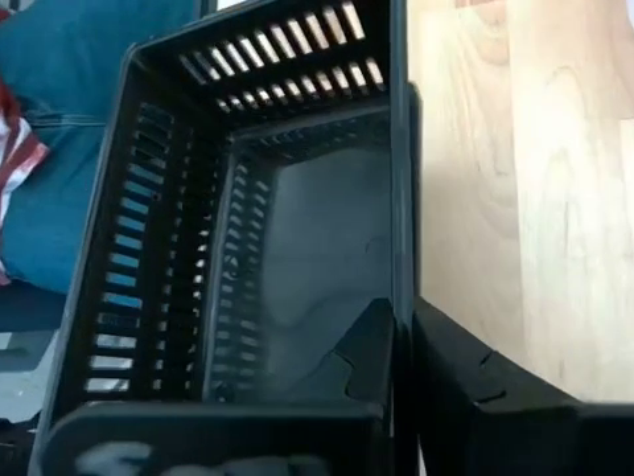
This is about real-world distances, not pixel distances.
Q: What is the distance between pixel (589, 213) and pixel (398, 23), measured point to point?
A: approximately 0.130 metres
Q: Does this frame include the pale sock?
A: no
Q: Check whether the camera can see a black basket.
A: yes
